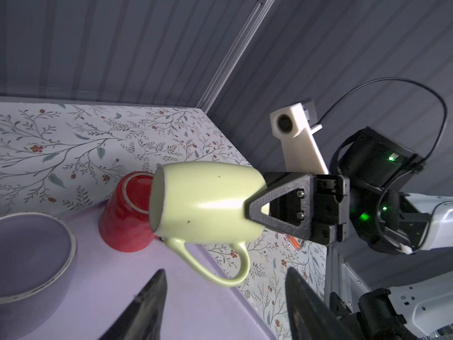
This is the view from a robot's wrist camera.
<question>A hand reaching in from which edge of the photo is more likely to knock the purple mug at (14, 257), left or right?
[A] left
[B] right</question>
<answer>A</answer>
<question>After the wrist spins the camera 360 degrees about its viewing axis, where does the red mug at (126, 233) appear, left or right?
[A] right
[B] left</question>
<answer>B</answer>
<question>Which side of the red mug at (126, 233) do I nudge, left or right, so it ends up closer to the middle of the image?
[A] right
[B] left</question>
<answer>B</answer>
<question>Suppose the camera faces due south. Is the green mug at (200, 195) on the east or west side of the purple mug at (14, 257)?
[A] east
[B] west</question>
<answer>B</answer>
<question>If the red mug at (126, 233) were put where the green mug at (200, 195) is and the green mug at (200, 195) where the red mug at (126, 233) is, would the green mug at (200, 195) be moving toward the camera?
[A] yes
[B] no</question>
<answer>B</answer>
